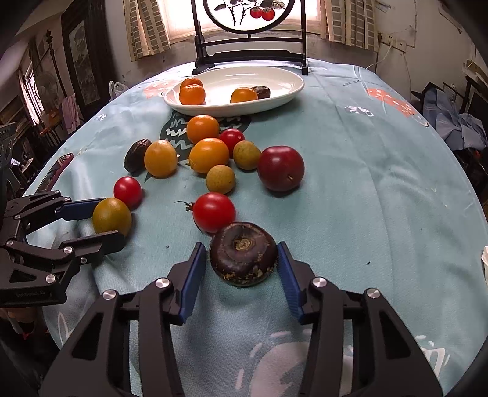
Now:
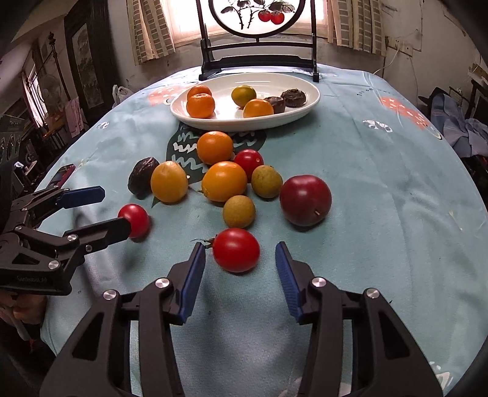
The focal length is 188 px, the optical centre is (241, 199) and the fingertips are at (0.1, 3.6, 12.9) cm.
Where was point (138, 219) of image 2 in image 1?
[132, 189]
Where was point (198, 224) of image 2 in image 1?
[185, 192]
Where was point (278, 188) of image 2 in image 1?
[256, 160]
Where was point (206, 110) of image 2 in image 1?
[197, 99]
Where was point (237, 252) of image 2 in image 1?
[214, 212]
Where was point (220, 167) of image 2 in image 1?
[205, 142]
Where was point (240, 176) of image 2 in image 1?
[223, 150]
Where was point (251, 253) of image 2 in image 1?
[227, 214]
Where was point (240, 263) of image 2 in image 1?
[217, 223]
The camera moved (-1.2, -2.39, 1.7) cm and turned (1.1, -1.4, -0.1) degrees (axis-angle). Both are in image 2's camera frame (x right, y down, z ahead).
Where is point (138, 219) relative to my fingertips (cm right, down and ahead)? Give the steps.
Same point in image 1: (132, 189)
Lens distortion: too large to triangulate
Depth by eye ≈ 14.2 cm
Right of the camera ≈ -8.7 cm
Down from the camera ≈ 1.7 cm
From the fingertips = (right, down, depth) − fingertips = (-8.7, 1.7, 14.2) − (0.1, 3.6, 12.9) = (-8.8, -1.9, 1.3) cm
Between the fingers? no
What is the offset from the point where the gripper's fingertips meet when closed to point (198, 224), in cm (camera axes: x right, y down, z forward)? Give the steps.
Same point in image 1: (185, 192)
Lens distortion: small
Without the rotation = (185, 192) rotated by (-1.1, 1.4, 0.1) degrees = (190, 196)
Shift in y = 196 − 224 = -28 px
Pixels from centre = 196 − 199 = -3 px
Depth = (focal length × move down − pixels from centre × move ahead) ÷ shift = (188 × (-2.39) − (-3) × 1.7) ÷ (-28) = (-449.32 − (-5.1)) ÷ (-28) = -444.22 ÷ (-28) = 15.9 cm
Right of the camera = (x − centre x) × depth ÷ focal length = (198 − 241) × 15.9 ÷ 188 = -3.6 cm
Down from the camera = (y − centre y) × depth ÷ focal length = (224 − 199) × 15.9 ÷ 188 = 2.1 cm
From the fingertips = (right, down, depth) − fingertips = (-3.6, 2.1, 15.9) − (0.1, 3.6, 12.9) = (-3.7, -1.5, 3.0) cm
Between the fingers? no
